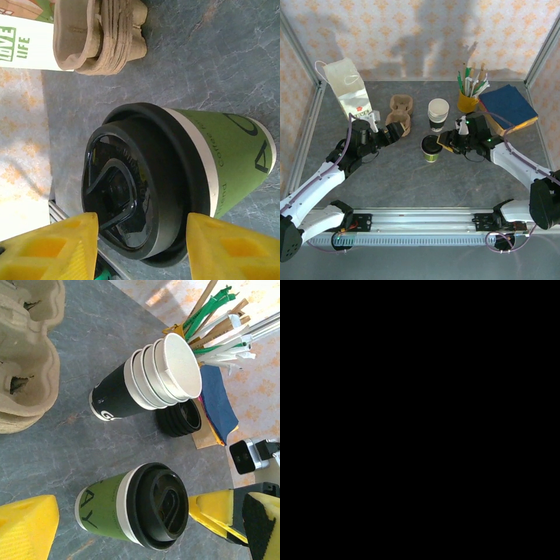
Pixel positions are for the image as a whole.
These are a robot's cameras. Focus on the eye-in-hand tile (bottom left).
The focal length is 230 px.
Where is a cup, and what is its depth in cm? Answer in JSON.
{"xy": [132, 504], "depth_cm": 21.8}
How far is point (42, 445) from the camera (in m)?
0.288
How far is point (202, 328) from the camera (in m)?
0.436
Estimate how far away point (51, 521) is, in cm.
8.9
